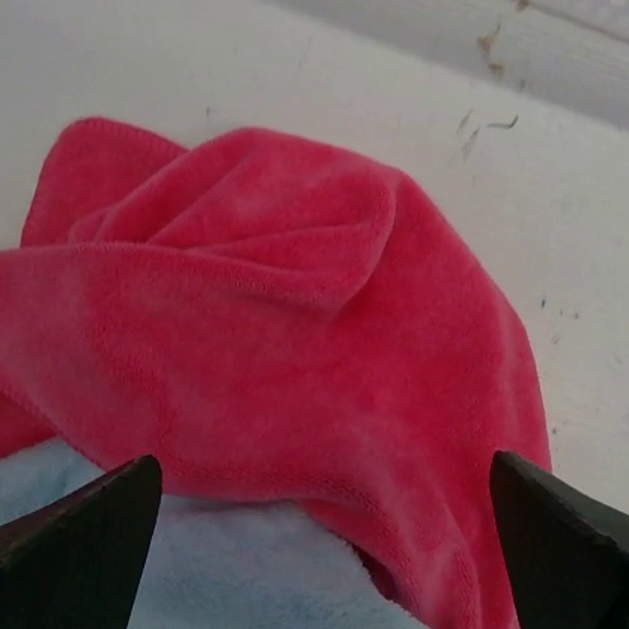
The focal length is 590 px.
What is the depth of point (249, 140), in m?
0.23
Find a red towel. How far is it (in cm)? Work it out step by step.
Pixel: (253, 309)
Edge pixels: (188, 494), (302, 138)
Span in the image = sqrt((302 - 188)^2 + (494 - 138)^2) = 374 px
True span ≈ 14.4 cm
Distance = focal length * true span / span in the image = 590 * 14.4 / 374 = 22.7 cm
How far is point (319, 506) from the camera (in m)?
0.20
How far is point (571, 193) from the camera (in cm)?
29.1
